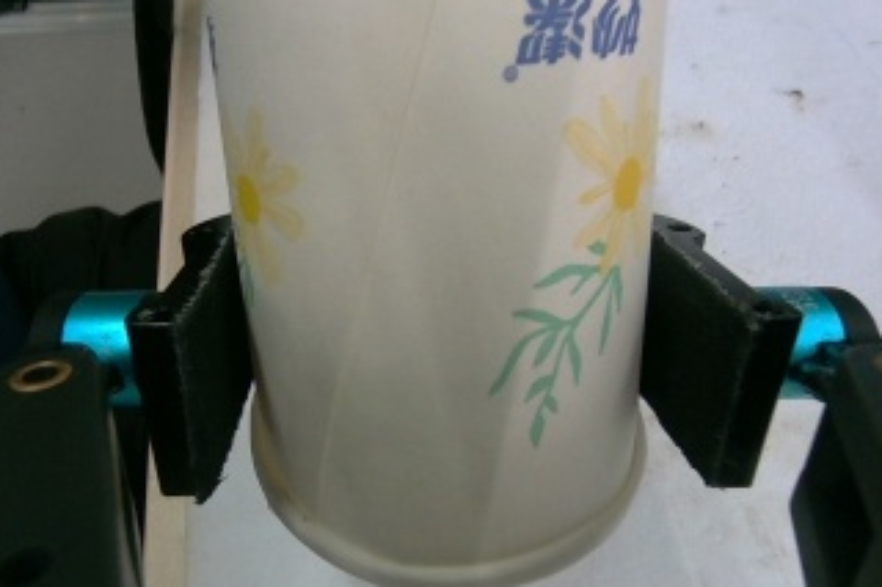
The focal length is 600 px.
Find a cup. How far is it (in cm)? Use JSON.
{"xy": [439, 232], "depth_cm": 6.9}
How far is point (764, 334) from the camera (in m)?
0.072
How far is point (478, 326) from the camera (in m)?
0.073
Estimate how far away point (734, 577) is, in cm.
16.3
